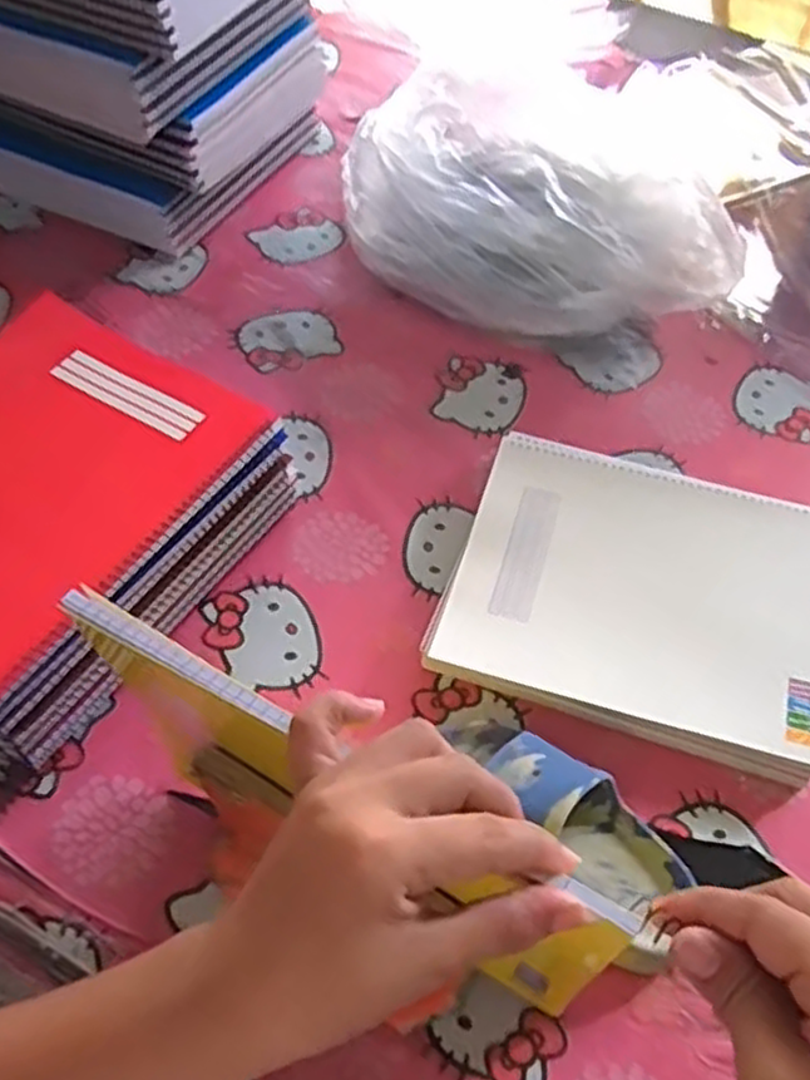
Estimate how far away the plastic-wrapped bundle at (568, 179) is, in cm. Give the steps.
Edges: (347, 235), (743, 237)
True span ≈ 34.1 cm
Apparent span = sqrt((743 - 347)^2 + (237 - 235)^2) = 396 px
Focal length ≈ 870 px
Depth = focal length * true span / apparent span = 870 * 34.1 / 396 = 74.9 cm
